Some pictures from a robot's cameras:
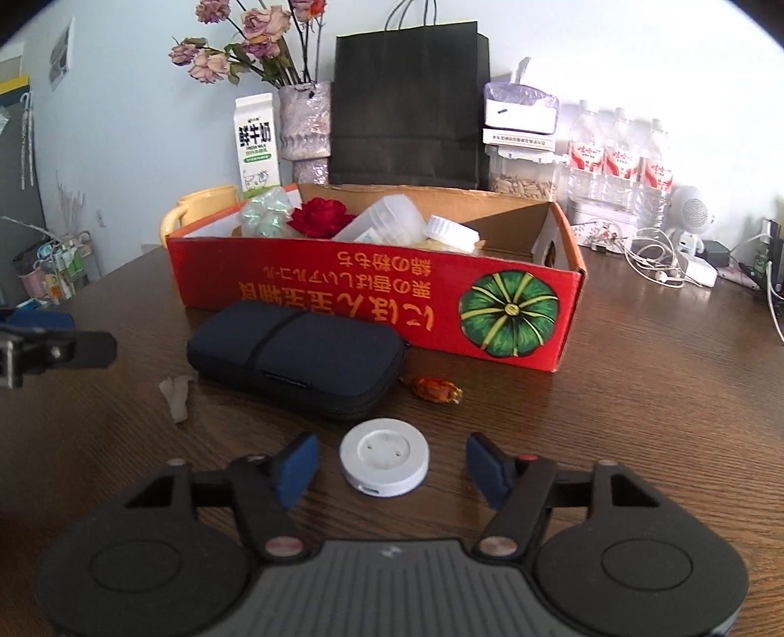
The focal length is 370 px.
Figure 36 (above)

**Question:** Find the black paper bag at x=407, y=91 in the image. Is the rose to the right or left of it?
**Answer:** left

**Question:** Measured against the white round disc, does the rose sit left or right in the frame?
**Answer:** left

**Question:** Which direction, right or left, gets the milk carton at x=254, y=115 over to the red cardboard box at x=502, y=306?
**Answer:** right

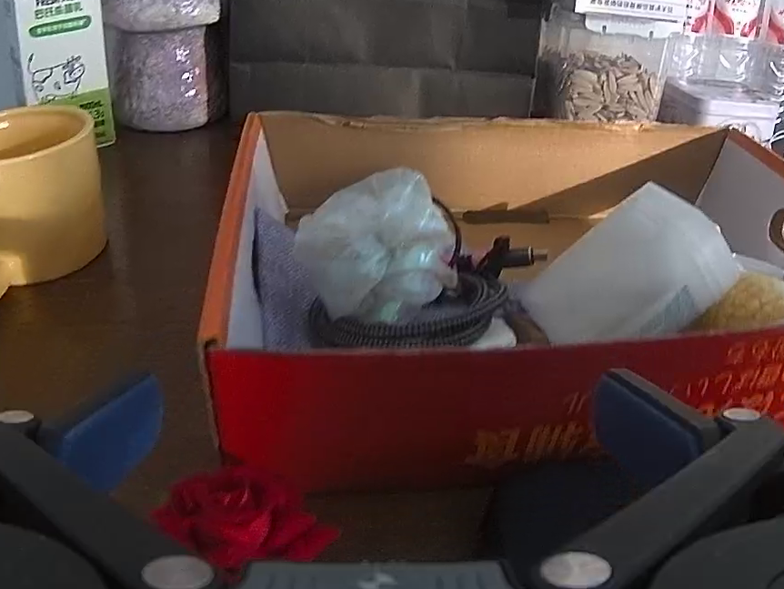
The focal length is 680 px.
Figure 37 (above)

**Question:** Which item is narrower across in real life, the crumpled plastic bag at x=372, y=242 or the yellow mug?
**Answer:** the crumpled plastic bag

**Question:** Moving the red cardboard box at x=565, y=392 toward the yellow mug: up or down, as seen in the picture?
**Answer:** up

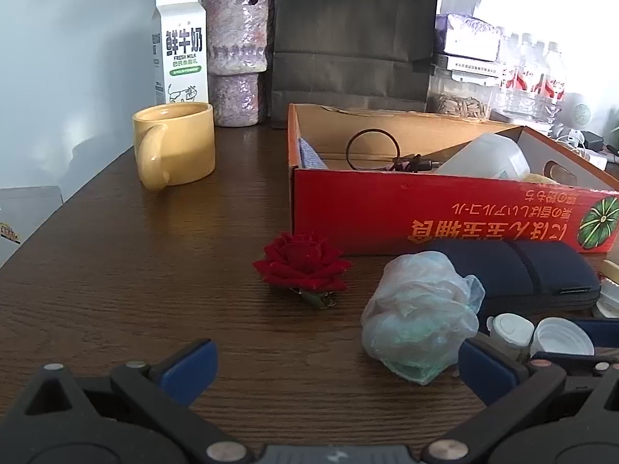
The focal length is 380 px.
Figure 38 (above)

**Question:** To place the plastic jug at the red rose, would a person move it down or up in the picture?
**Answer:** down

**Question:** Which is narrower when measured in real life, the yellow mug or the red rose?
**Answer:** the red rose

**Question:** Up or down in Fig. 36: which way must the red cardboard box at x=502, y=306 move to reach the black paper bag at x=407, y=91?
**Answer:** up

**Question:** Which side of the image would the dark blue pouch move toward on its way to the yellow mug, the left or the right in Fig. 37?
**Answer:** left

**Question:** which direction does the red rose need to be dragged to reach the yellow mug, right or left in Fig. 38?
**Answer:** left

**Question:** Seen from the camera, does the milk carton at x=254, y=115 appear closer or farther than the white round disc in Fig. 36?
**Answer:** farther

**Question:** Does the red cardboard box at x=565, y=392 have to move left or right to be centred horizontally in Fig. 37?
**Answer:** left

